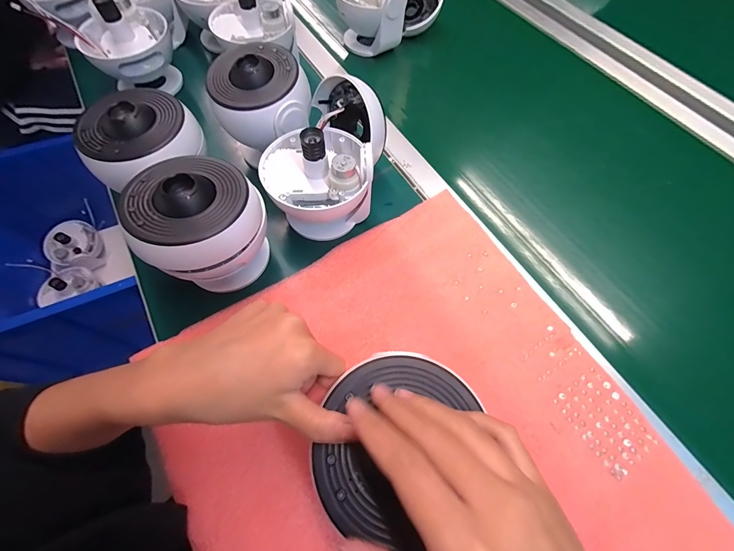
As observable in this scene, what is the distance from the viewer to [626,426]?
11.66 inches

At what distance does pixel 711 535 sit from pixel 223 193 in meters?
0.496

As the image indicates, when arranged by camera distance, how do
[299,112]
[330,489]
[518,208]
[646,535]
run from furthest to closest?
1. [518,208]
2. [299,112]
3. [646,535]
4. [330,489]

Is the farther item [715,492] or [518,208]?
[518,208]

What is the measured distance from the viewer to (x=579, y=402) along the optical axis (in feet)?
1.003

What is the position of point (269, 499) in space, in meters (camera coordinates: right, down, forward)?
(-0.081, 0.186, 0.267)

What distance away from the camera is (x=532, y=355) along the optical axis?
326mm

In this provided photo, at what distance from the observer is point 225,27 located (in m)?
0.470

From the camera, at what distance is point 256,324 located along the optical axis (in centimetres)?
20.4

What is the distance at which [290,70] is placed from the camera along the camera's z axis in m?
0.361

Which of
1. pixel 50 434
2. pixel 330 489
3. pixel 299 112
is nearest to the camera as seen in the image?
pixel 330 489

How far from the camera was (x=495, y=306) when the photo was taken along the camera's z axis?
0.348 m

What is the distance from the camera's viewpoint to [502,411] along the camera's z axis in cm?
29.9

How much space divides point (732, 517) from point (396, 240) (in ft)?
1.255

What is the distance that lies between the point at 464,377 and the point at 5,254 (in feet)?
3.438

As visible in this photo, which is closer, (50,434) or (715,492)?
(50,434)

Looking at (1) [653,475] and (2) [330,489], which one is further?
(1) [653,475]

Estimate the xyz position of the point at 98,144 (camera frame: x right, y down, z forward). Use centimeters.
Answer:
(-25.6, -12.4, 30.6)

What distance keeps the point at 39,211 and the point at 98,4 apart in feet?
1.897

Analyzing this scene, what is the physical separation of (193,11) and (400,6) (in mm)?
322

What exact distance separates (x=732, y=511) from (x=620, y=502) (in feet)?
0.317

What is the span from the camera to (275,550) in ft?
0.826

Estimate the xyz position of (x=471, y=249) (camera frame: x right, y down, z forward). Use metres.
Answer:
(0.123, -0.030, 0.378)
